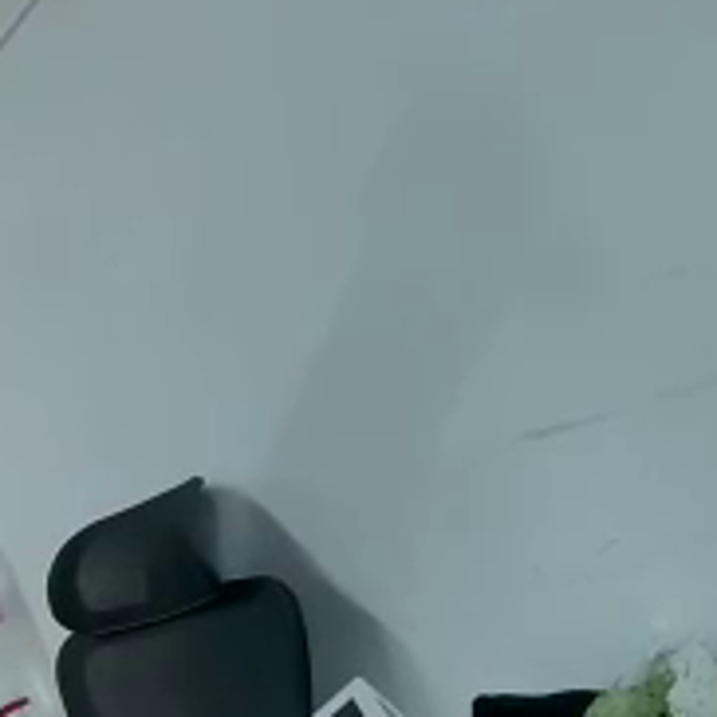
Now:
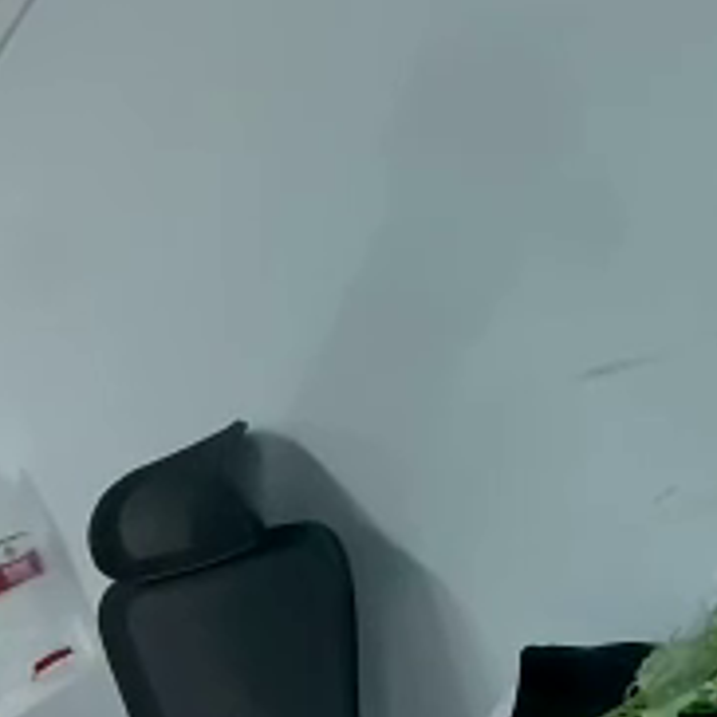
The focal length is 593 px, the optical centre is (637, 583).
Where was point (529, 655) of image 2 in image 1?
[481, 704]
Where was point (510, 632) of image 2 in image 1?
[460, 682]
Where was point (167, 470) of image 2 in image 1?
[125, 524]
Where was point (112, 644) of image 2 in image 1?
[69, 694]
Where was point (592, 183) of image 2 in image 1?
[533, 253]
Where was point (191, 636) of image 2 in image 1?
[148, 687]
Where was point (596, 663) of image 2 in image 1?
[545, 711]
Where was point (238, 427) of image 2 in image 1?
[195, 483]
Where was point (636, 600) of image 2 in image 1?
[580, 650]
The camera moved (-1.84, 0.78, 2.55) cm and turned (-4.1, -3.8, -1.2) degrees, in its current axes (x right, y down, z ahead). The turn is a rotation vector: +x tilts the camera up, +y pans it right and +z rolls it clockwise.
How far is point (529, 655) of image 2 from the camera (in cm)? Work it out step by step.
Same point in image 1: (481, 704)
Lens distortion: small
Corrected for the turn = (481, 704) rotated by (4.1, 3.8, 1.2) degrees = (522, 656)
Parallax in x = 522 - 529 = -7 px, too small to triangulate
Estimated depth ≈ 64.6 cm
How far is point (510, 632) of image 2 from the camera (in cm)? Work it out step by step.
Same point in image 1: (460, 682)
Lens distortion: small
Corrected for the turn = (460, 682) rotated by (4.1, 3.8, 1.2) degrees = (502, 634)
Parallax in x = 502 - 510 = -8 px, too small to triangulate
Estimated depth ≈ 69.7 cm
